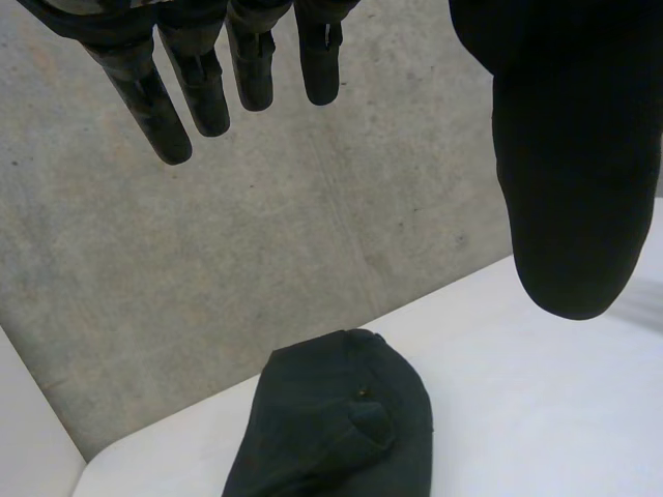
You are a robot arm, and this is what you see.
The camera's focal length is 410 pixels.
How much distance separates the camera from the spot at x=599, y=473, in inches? Maybe 13.6 inches.
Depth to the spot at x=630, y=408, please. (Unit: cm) It's roughly 39.2 centimeters from the lens.
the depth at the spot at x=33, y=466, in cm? I'd estimate 55.4 centimeters.
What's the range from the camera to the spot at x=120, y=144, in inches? The spot at x=120, y=144 sits about 24.5 inches away.
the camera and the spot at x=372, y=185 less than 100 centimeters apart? Yes.
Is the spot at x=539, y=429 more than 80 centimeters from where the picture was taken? No.
